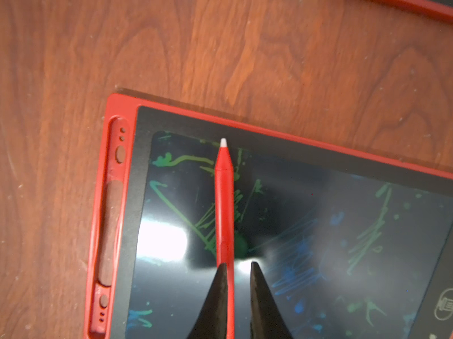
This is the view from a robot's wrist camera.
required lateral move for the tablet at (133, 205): left
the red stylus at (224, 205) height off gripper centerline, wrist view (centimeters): 3.0 up
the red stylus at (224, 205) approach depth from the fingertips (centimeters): 1.3
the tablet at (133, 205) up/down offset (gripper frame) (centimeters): 2.7 up
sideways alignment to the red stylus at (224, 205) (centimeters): 0.9 to the left
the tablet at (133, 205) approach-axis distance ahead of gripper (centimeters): 1.7
